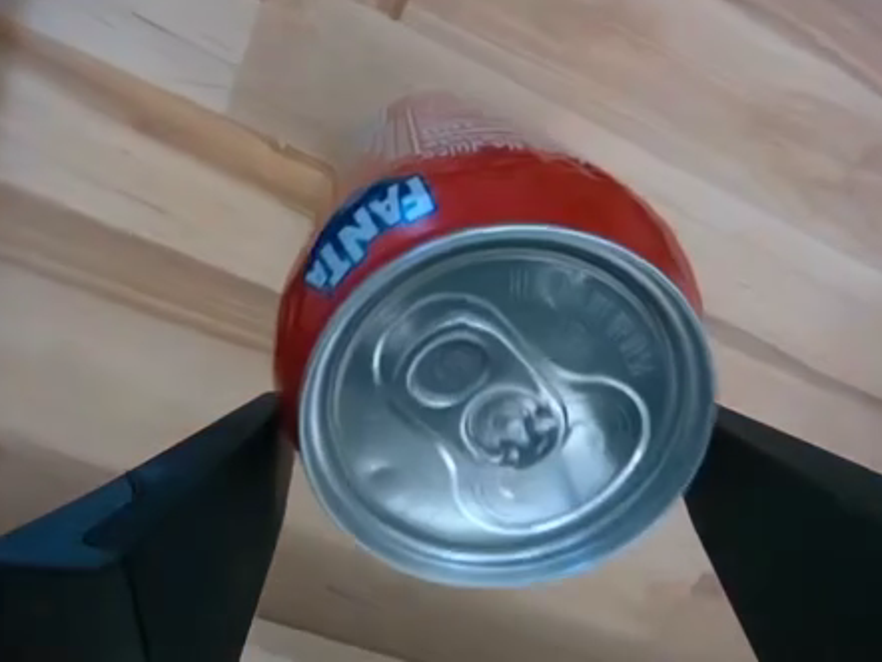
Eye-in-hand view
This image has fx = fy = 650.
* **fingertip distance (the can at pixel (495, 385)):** 3 centimeters
